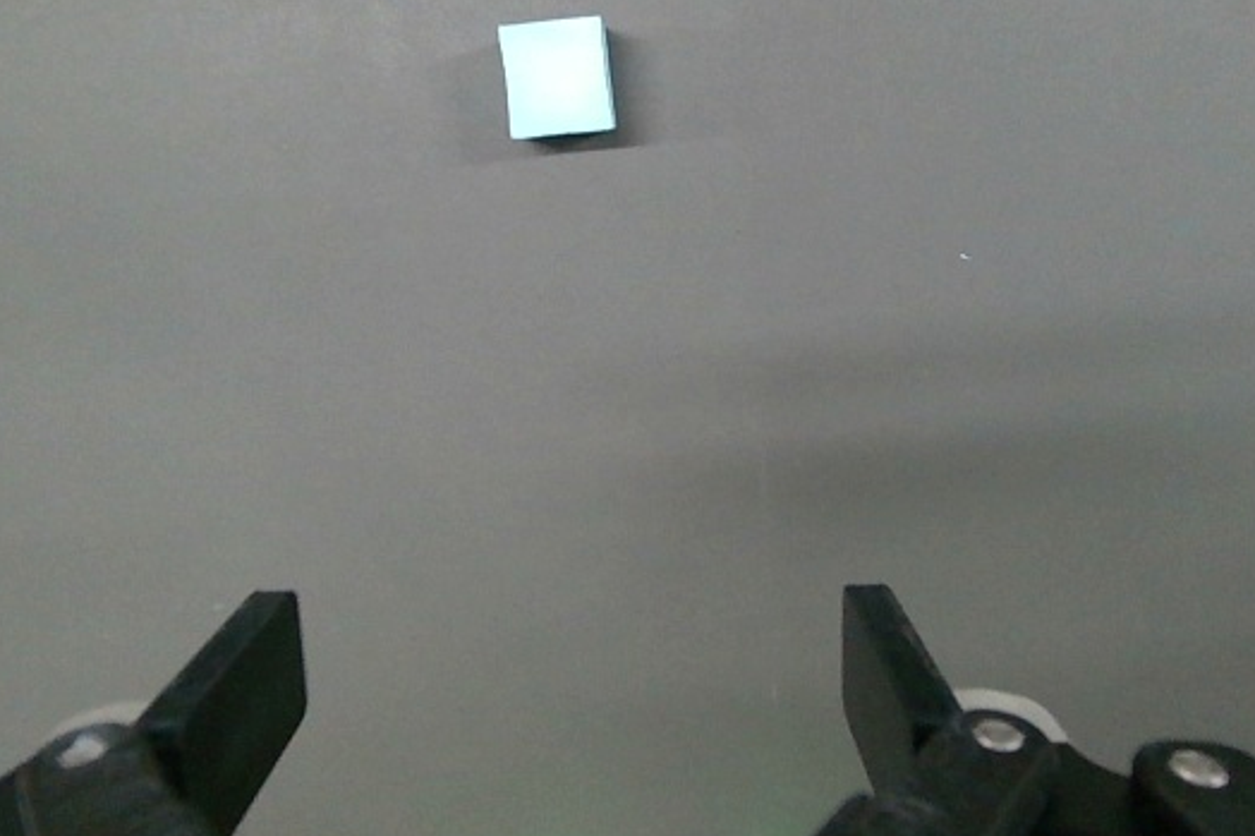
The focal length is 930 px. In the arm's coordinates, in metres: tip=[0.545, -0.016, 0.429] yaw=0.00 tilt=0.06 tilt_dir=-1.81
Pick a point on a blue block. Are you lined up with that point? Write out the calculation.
Blue block: pixel (556, 58)
Spot straight below the gripper: (629, 295)
Gap right in the picture ≈ -0.035 m
Gap up in the picture ≈ 0.141 m
Picture right, in the arm's axes = (cos(yaw), sin(yaw)) = (cos(0.00), sin(0.00)) = (1.000, 0.000)
Picture up, in the arm's axes = (-sin(yaw), cos(yaw)) = (0.000, 1.000)
Move = gap right × picture right + gap up × picture up = -0.035 × (1.000, 0.000) + 0.141 × (0.000, 1.000) = (-0.035, 0.141) m
New position = tip + move = (0.545, -0.016) + (-0.035, 0.141) = (0.510, 0.125) m
Distance to move = √((-0.035)² + 0.141²) = 0.145 m
Lined up (within 0.02 m)? 0.145 ≥ 0.02, so no
